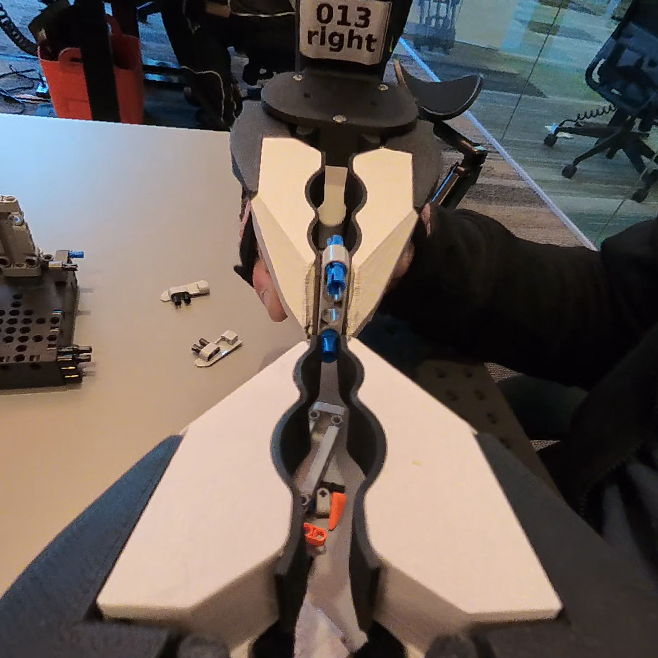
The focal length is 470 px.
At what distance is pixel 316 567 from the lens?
247mm

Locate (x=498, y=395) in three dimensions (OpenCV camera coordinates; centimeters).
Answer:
(12.4, 5.2, 33.9)

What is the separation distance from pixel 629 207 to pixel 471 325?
276.3cm

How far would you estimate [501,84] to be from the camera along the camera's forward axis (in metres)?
3.58

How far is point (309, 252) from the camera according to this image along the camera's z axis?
0.17 m

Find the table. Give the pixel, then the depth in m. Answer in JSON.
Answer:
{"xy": [133, 194], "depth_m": 0.485}

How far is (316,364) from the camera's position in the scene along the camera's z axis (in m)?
0.13

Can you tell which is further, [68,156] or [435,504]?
[68,156]

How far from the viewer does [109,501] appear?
0.08 metres

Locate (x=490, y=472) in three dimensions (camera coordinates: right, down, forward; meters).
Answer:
(0.029, 0.027, 0.082)

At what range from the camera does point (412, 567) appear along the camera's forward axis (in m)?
0.07

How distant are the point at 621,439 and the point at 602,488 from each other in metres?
0.04

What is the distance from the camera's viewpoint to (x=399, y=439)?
3.58 inches

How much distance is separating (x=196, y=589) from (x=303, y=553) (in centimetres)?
20.1

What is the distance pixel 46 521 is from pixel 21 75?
104.60 inches

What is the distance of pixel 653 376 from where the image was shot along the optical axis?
26.6cm
